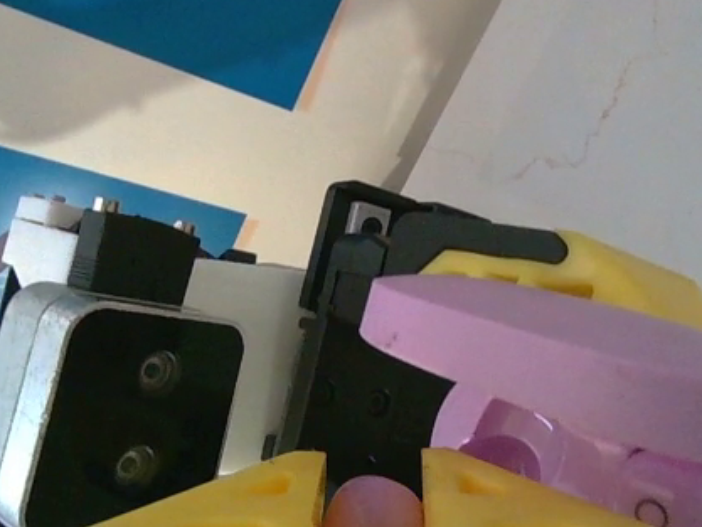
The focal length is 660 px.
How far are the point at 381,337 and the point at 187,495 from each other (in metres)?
0.03

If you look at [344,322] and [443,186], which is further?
[443,186]

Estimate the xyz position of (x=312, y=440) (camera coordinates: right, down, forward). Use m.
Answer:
(-0.008, 0.039, 0.146)

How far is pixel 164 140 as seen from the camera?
0.65 metres

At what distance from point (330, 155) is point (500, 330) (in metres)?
0.66

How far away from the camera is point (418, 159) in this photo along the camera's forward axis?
742mm

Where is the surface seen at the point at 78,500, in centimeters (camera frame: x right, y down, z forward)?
(-4.6, 4.0, 11.3)

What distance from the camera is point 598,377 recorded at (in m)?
0.07

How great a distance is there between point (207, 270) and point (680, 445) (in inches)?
4.56

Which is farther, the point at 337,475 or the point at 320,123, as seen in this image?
the point at 320,123

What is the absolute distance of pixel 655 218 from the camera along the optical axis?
0.43 m

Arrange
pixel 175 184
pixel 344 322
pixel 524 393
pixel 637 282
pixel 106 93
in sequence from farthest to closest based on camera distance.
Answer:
pixel 175 184, pixel 106 93, pixel 344 322, pixel 637 282, pixel 524 393

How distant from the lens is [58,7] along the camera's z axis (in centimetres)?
55.5

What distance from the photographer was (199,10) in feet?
1.95

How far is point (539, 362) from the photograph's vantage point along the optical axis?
6.8 cm

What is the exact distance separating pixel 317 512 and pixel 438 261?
0.206 feet

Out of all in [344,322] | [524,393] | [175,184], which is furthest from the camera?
[175,184]

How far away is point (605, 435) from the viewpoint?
0.06m

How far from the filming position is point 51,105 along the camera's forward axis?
23.40 inches

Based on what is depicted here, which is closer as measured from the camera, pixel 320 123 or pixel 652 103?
pixel 652 103

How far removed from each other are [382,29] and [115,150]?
29.0 centimetres

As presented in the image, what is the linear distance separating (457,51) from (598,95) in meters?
0.24

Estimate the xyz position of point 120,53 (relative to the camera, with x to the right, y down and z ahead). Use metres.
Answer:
(-0.208, -0.190, 0.590)
